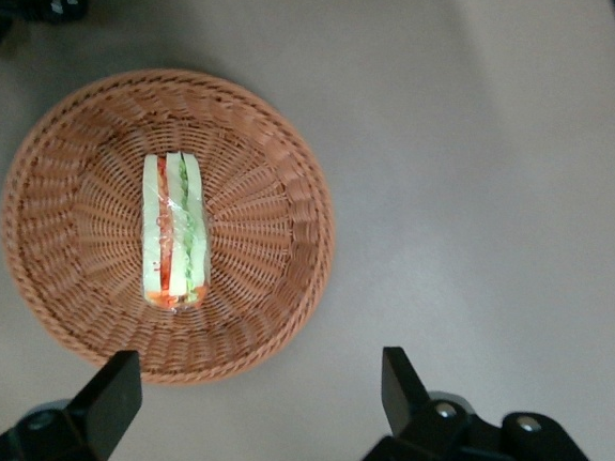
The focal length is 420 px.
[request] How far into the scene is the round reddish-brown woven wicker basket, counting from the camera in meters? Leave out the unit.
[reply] 0.421
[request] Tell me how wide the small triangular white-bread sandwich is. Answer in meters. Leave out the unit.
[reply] 0.054
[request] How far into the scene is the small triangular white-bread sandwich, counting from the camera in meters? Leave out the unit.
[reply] 0.356
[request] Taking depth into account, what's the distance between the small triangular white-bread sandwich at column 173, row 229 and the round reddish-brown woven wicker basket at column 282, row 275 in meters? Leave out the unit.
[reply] 0.120
